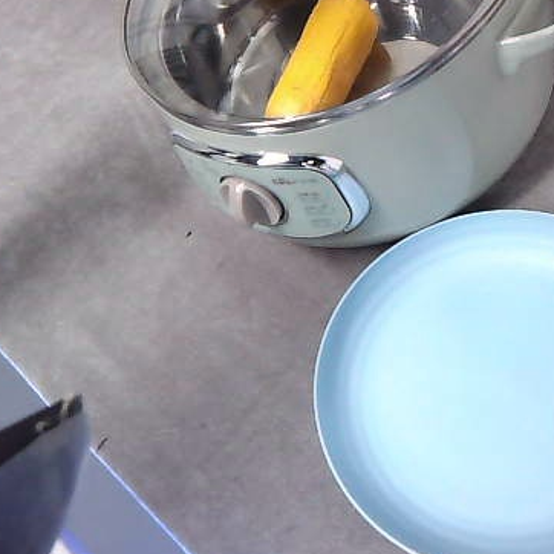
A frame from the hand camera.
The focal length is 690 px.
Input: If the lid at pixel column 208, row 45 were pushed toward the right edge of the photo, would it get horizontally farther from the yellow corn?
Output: no
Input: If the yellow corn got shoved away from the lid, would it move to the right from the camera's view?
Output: yes
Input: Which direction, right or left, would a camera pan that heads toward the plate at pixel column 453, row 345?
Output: right
